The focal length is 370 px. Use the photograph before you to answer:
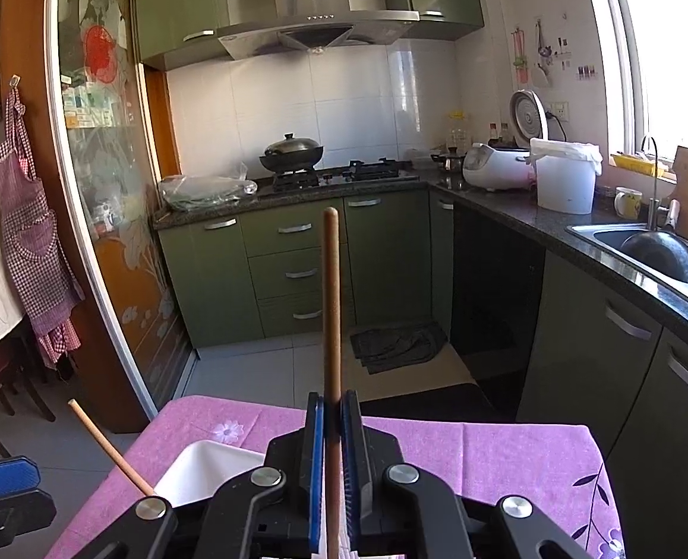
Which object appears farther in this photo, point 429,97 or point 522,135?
point 429,97

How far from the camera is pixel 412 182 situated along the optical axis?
163.1 centimetres

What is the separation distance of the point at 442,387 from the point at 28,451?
207.9 cm

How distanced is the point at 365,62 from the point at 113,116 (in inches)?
55.48

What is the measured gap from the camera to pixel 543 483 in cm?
30.0

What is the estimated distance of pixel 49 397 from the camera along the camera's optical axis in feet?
5.19

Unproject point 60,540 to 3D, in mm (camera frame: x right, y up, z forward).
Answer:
(-328, -293, 242)

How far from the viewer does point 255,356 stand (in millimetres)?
1857

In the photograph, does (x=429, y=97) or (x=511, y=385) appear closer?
(x=511, y=385)

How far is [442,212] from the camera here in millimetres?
1542

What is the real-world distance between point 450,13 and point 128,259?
6.346 ft

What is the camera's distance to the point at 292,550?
6.0 cm

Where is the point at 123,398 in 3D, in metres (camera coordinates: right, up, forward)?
(-0.895, -0.464, 1.231)

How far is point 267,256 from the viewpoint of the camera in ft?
5.52

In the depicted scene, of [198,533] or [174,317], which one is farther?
[174,317]

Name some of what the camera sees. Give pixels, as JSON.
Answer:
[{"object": "darker chopstick", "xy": [331, 306]}]

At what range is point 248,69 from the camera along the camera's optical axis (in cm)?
181.7

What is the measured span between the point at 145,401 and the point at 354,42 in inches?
83.47
